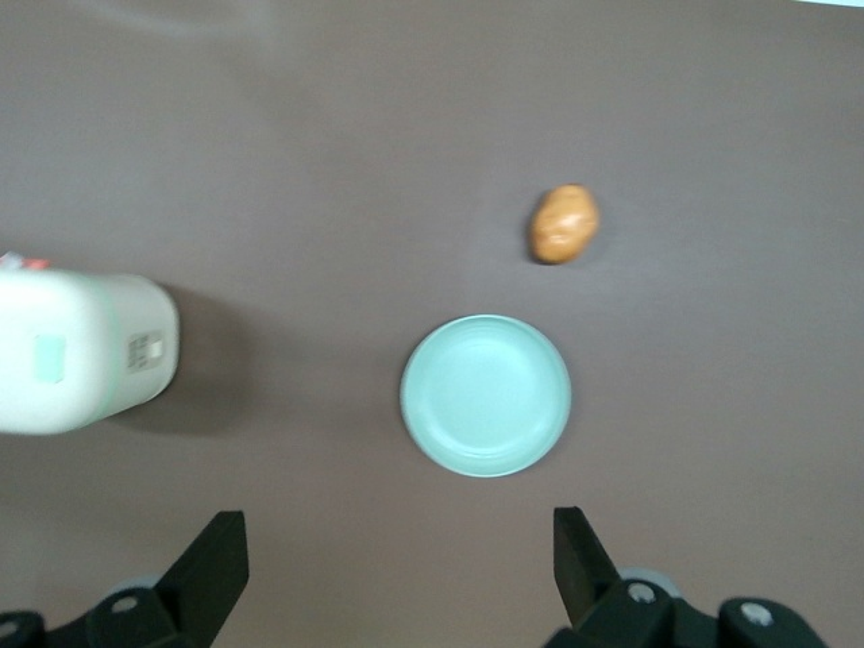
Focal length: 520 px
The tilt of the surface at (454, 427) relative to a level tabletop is 2 deg.
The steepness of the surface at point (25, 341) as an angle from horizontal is 3 deg.
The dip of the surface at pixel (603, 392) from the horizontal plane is 0 deg.
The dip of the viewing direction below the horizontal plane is 85 deg.
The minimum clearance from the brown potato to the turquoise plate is 2.9 in.
